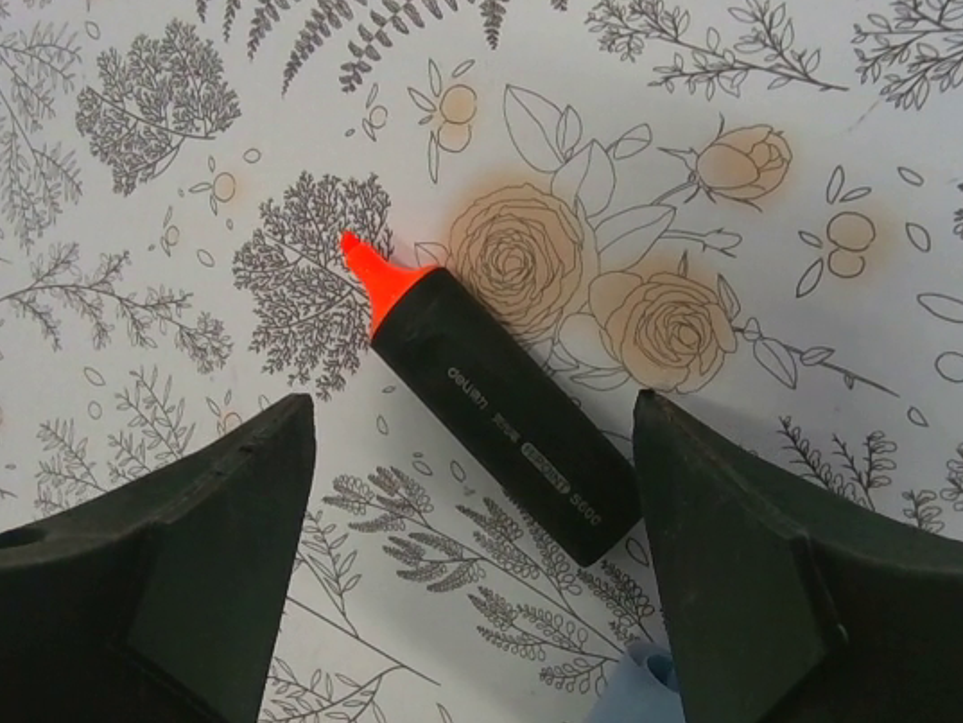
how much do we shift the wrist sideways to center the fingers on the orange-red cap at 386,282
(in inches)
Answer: 0.9 inches left.
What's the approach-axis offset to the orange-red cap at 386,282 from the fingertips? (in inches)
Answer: 1.4 inches.
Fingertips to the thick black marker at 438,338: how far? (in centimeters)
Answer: 2.2 centimeters.
